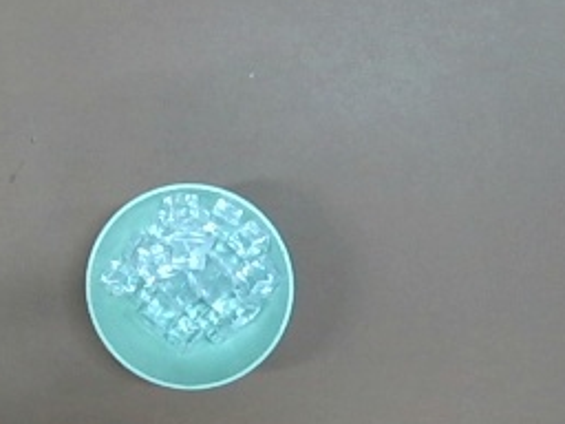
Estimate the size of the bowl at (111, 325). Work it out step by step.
Real size: about 13.7 cm
Opposite edges: (84, 287), (294, 287)
Size in pixels = 294 - 84 = 210 px
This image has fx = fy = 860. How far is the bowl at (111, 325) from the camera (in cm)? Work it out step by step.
Depth = focal length * real size / size in pixels = 860 * 13.7 / 210 = 56.1 cm
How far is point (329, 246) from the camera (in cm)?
59.3
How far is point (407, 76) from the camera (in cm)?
56.8
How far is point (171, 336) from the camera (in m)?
0.58
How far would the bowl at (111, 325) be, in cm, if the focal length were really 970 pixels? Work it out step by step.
Depth = focal length * real size / size in pixels = 970 * 13.7 / 210 = 63.3 cm
